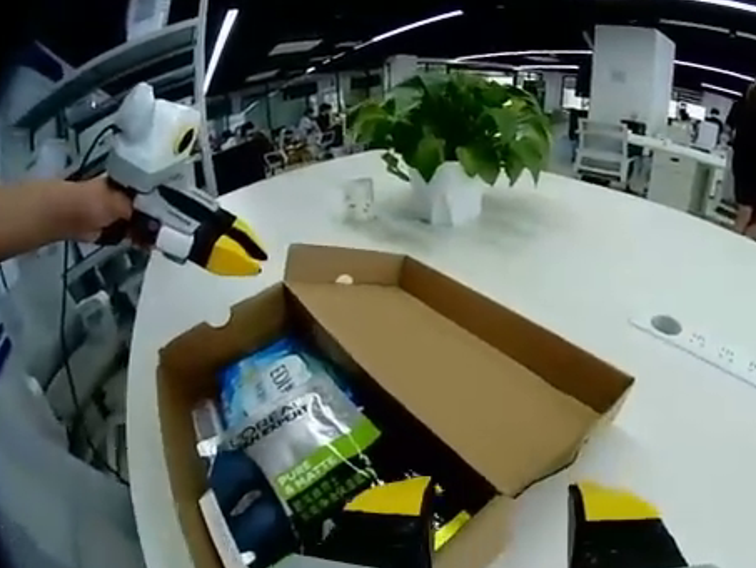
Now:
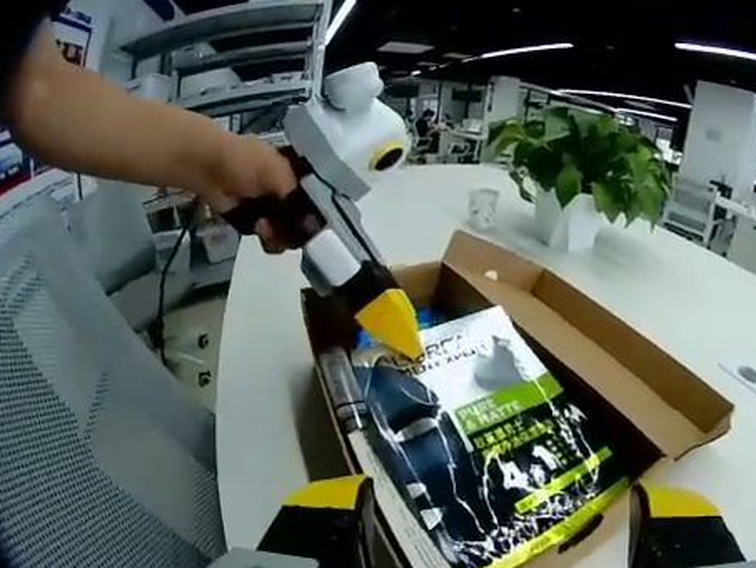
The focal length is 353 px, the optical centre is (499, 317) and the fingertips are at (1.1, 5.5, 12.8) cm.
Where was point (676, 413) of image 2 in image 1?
[565, 396]
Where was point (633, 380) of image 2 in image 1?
[512, 366]
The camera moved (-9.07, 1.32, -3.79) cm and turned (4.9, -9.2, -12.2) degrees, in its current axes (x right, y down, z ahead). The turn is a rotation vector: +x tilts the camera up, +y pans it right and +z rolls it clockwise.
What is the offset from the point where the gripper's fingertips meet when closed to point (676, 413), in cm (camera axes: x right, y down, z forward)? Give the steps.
In image 1: (565, 396)
Lens distortion: too large to triangulate
Depth by eye: about 30.3 cm
Right of the camera: about 17.1 cm
Down from the camera: about 9.3 cm
Offset = (right, down, depth) - fingertips = (17.1, 9.3, 30.3) - (1.1, 5.5, 12.8) = (16.0, 3.8, 17.5) cm
Would the fingertips close on that exact spot? no
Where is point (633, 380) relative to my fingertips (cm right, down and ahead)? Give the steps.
In image 1: (512, 366)
Lens distortion: too large to triangulate
Depth by eye: about 33.6 cm
Right of the camera: about 13.5 cm
Down from the camera: about 6.3 cm
Offset = (right, down, depth) - fingertips = (13.5, 6.3, 33.6) - (1.1, 5.5, 12.8) = (12.4, 0.8, 20.8) cm
Would the fingertips close on that exact spot? no
